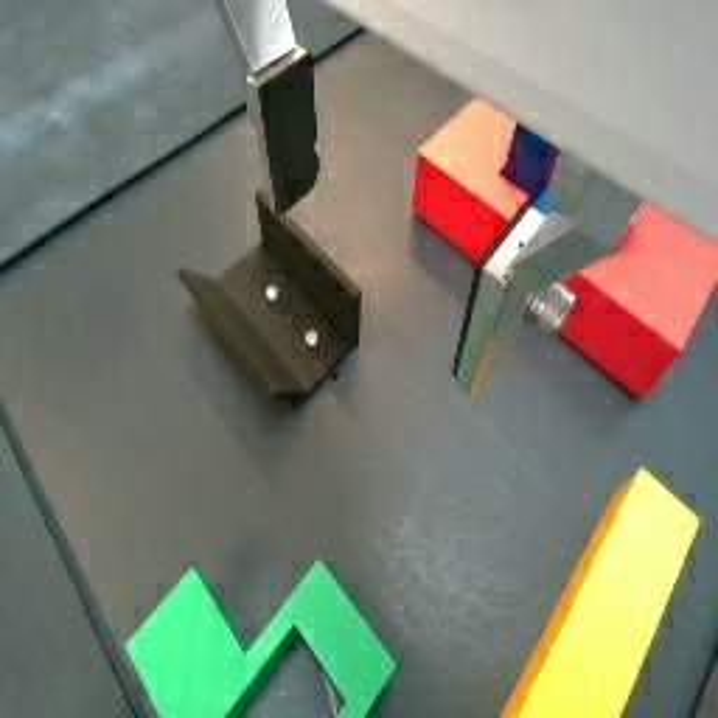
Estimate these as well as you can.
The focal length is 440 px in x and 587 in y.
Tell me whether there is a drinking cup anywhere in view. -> No, there is no drinking cup in view.
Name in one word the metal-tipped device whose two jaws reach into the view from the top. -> Gripper
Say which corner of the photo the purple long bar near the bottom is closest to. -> The long bar near the bottom is yellow, not purple, and it is closest to the bottom right corner.
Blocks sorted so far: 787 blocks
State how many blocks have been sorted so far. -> 787 blocks
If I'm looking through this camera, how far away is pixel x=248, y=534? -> 29.2 cm
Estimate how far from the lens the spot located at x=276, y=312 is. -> 36.4 cm
